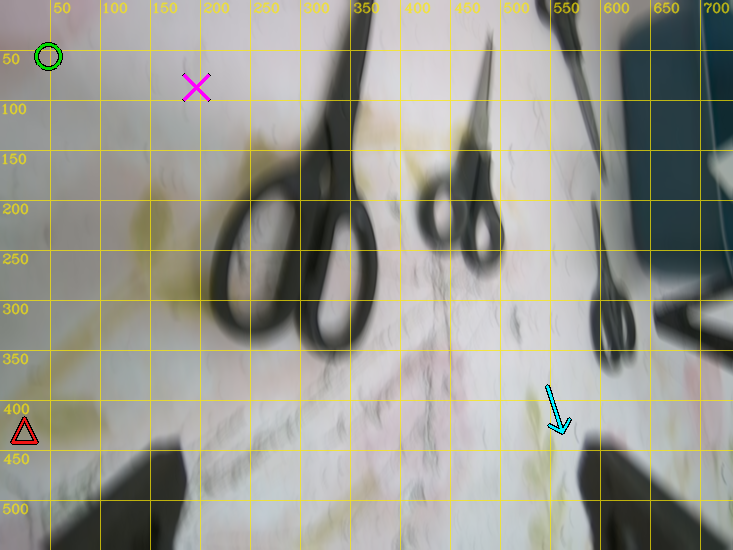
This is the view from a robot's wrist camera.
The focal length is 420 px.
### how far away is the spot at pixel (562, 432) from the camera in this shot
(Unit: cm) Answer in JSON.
{"answer_cm": 28.2}

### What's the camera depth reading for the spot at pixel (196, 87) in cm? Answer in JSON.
{"answer_cm": 15.5}

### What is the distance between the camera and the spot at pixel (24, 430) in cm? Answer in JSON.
{"answer_cm": 12.9}

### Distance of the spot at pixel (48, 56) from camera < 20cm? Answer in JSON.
{"answer": true}

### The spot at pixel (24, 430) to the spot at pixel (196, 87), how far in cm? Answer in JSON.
{"answer_cm": 11.4}

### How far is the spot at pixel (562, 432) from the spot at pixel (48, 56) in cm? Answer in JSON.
{"answer_cm": 31.6}

